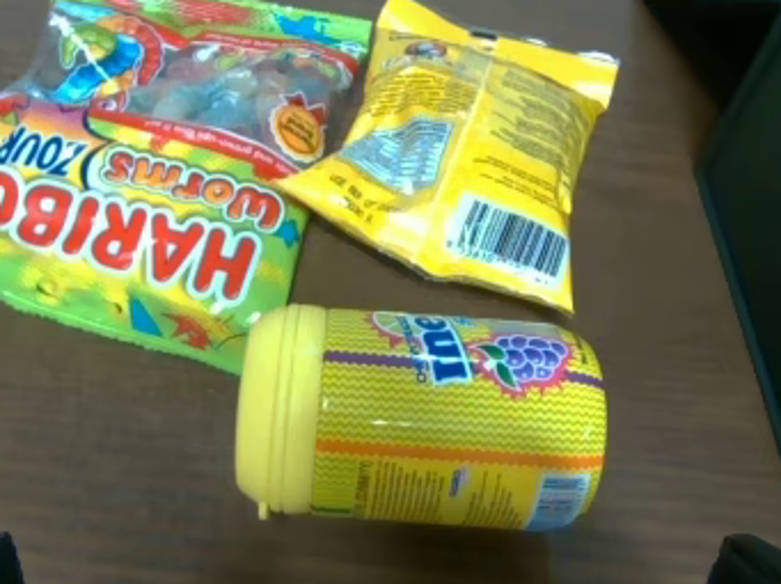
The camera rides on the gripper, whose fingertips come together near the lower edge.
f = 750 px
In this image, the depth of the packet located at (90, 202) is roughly 10.3 in.
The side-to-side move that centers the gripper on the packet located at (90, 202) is 3.7 in to the left.
